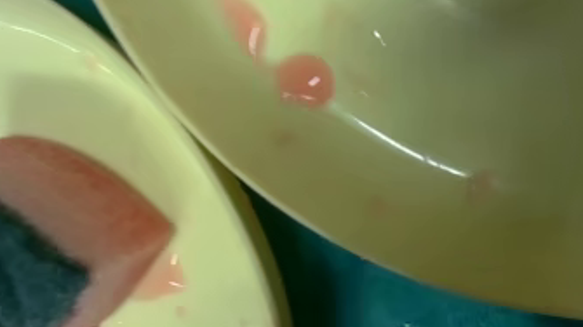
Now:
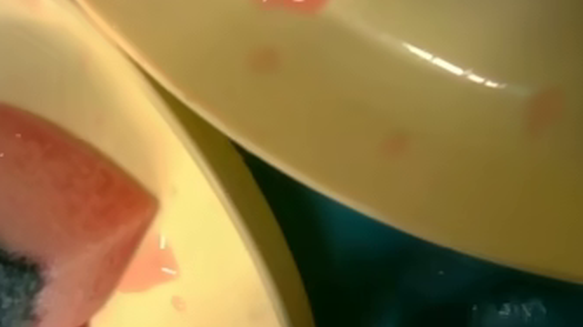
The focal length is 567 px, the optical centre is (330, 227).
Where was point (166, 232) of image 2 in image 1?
[178, 252]
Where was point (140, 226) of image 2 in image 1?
[158, 247]
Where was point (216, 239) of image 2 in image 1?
[219, 258]
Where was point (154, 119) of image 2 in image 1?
[177, 161]
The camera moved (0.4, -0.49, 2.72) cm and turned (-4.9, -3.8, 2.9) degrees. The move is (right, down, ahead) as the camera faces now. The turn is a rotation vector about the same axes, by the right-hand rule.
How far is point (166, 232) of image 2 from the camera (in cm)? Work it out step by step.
Same point in image 1: (178, 252)
Lens distortion: small
Corrected for the turn = (178, 252) rotated by (4.9, 3.8, -2.9) degrees = (218, 210)
Shift in x = 218 − 166 = 52 px
Pixels from centre = 218 − 330 = -112 px
Depth = (focal length × move right − pixels from centre × move ahead) / shift = (567 × 0.4 − (-112) × 2.72) / 52 = (226.8 − (-304.64)) / 52 = 531.44 / 52 = 10.2 cm
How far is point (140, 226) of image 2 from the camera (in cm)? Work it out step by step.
Same point in image 1: (158, 247)
Lens distortion: small
Corrected for the turn = (158, 247) rotated by (4.9, 3.8, -2.9) degrees = (198, 206)
Shift in x = 198 − 140 = 58 px
Pixels from centre = 198 − 330 = -132 px
Depth = (focal length × move right − pixels from centre × move ahead) / shift = (567 × 0.4 − (-132) × 2.72) / 58 = (226.8 − (-359.04)) / 58 = 585.84 / 58 = 10.1 cm
